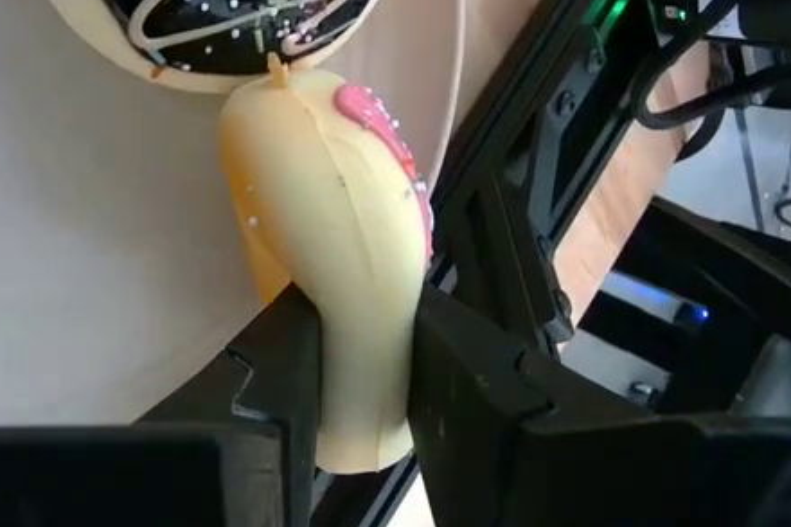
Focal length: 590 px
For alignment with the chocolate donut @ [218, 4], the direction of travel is left.
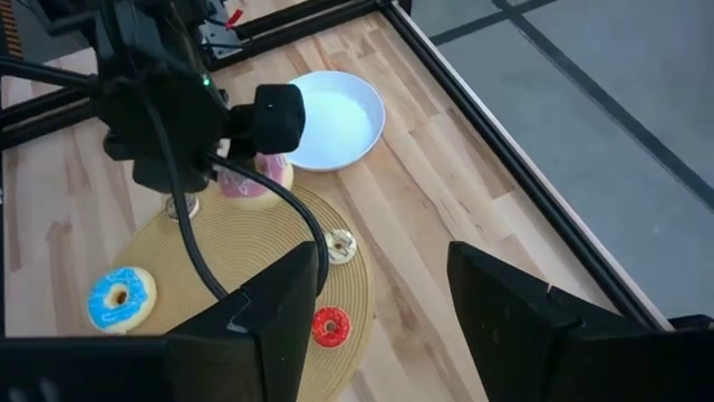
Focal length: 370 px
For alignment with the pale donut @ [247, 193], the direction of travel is left.
